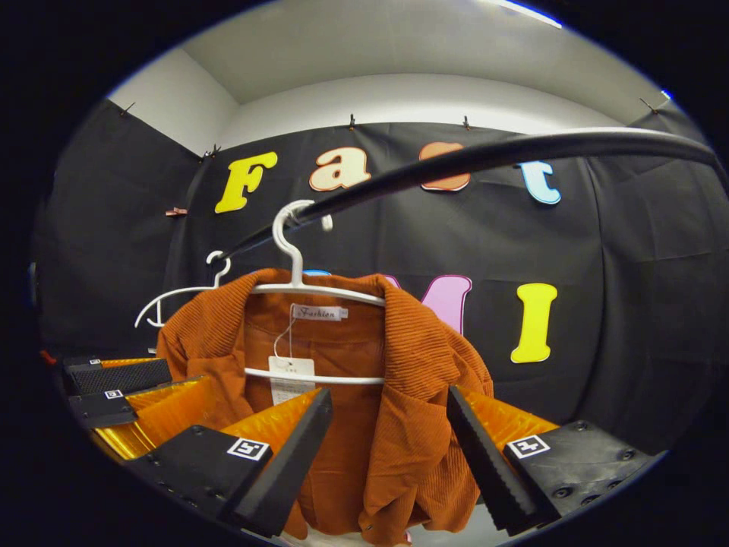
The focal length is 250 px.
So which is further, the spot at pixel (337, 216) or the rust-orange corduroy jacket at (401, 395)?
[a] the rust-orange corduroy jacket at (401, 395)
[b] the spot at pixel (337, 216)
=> [b]
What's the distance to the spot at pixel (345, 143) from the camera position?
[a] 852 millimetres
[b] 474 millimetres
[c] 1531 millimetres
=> [a]
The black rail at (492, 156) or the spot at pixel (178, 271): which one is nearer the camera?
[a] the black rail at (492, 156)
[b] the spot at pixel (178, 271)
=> [a]
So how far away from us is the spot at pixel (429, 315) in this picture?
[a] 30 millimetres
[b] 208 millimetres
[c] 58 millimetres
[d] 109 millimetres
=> [b]
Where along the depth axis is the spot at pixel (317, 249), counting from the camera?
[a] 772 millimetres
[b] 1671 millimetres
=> [a]
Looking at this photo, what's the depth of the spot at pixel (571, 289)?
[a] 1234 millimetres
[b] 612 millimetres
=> [b]
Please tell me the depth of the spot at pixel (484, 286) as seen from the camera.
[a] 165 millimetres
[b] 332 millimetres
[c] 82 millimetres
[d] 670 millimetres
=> [d]
